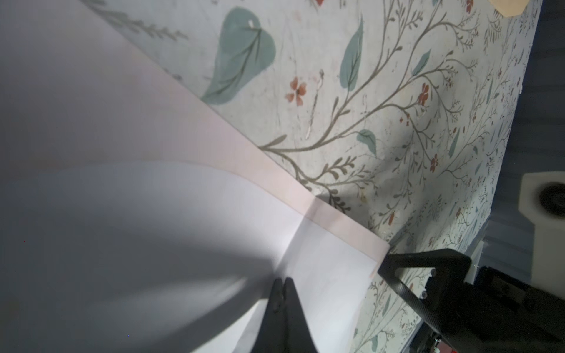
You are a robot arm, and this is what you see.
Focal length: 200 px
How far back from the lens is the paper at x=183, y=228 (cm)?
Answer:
It's about 6.8 centimetres away.
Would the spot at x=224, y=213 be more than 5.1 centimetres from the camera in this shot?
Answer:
yep
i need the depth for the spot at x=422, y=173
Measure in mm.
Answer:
About 182 millimetres from the camera.
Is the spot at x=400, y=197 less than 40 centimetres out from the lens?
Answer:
yep
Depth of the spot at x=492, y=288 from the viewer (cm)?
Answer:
Roughly 15.9 centimetres from the viewpoint.
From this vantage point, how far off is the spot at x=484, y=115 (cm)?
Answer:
The depth is 26.6 centimetres.
